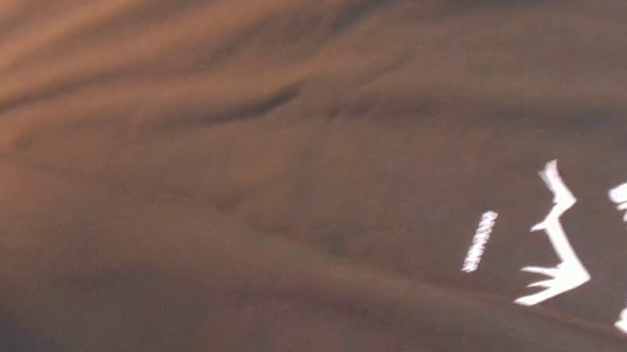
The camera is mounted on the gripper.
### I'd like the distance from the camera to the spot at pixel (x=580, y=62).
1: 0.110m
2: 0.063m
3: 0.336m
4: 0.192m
3

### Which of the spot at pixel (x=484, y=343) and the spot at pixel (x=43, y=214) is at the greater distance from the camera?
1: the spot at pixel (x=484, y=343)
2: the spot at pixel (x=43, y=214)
2

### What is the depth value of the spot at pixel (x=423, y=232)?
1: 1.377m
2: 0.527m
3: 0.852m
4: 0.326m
4

